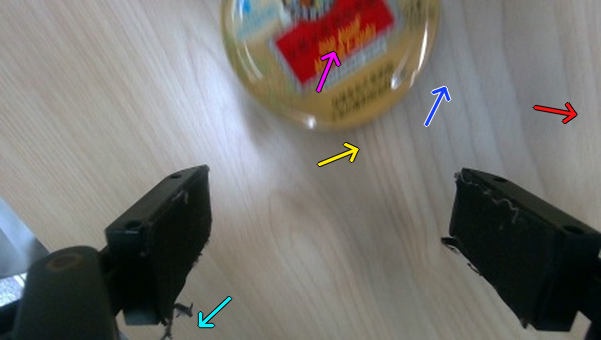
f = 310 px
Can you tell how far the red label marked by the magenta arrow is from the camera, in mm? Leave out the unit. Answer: 99
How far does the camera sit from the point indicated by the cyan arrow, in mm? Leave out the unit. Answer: 180
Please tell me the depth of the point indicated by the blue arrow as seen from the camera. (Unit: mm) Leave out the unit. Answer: 126
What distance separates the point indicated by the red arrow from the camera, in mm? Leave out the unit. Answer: 129
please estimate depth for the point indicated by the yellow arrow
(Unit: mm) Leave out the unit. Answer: 137
